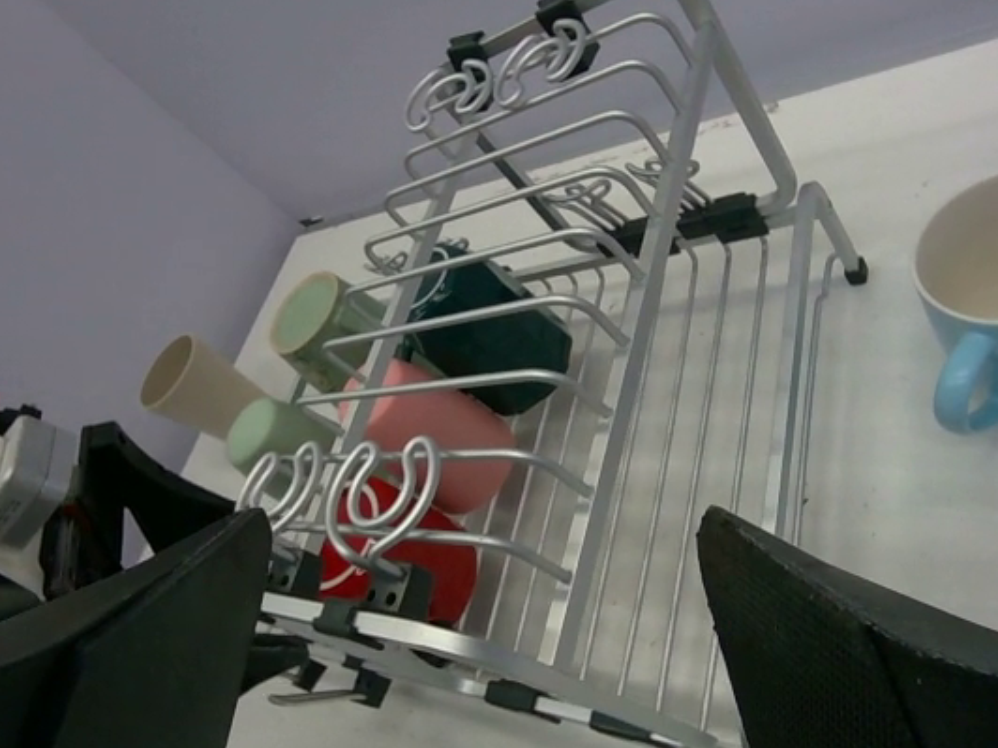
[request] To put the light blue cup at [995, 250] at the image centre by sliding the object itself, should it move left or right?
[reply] Left.
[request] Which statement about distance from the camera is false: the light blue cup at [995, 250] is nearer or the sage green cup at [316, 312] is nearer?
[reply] The sage green cup is nearer.
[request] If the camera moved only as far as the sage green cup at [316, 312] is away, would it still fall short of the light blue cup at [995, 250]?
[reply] No.
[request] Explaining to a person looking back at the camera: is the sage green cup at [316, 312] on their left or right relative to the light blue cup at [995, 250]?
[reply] Right.
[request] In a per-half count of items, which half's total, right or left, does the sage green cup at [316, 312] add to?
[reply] Left.
